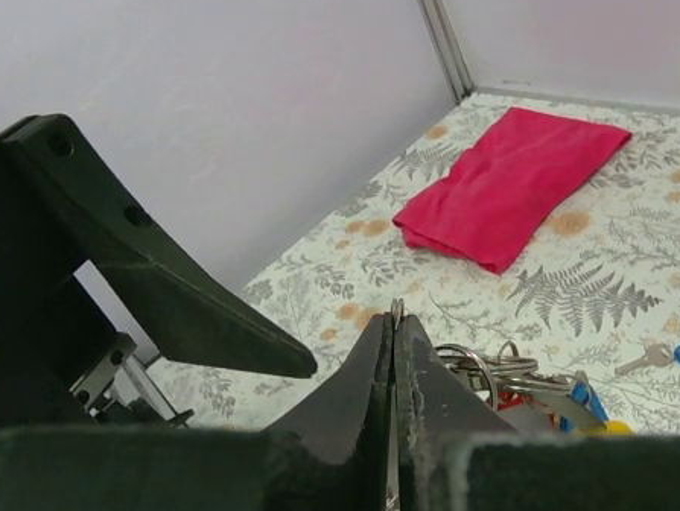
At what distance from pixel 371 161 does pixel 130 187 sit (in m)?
0.402

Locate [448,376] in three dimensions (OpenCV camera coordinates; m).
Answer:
(0.019, 0.021, 0.101)

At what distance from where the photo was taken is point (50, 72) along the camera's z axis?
750 millimetres

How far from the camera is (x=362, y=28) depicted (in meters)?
0.960

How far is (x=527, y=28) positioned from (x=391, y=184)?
1.044ft

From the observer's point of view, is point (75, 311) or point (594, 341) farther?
point (594, 341)

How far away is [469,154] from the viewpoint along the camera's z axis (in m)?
0.853

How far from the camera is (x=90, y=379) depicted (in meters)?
0.231

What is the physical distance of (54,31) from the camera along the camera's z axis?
0.740 m

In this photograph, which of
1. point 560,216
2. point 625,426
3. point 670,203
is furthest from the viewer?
point 560,216

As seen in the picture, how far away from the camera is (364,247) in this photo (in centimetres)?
83.2

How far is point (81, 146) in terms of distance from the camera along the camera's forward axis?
20.5cm

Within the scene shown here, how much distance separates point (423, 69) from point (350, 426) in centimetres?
104.2

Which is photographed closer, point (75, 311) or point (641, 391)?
point (75, 311)

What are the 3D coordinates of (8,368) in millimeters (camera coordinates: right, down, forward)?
(-105, 36, 200)

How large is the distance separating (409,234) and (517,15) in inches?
15.80

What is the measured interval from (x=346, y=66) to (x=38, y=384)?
0.838 m

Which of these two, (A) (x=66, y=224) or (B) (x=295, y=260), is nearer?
(A) (x=66, y=224)

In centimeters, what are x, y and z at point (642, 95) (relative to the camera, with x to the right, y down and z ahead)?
(42.9, -22.8, 80.1)

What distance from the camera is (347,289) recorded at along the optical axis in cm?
77.8

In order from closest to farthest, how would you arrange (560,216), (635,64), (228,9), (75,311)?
(75,311) < (560,216) < (635,64) < (228,9)

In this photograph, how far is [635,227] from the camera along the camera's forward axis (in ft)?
2.074

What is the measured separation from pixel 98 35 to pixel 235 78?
0.606 ft
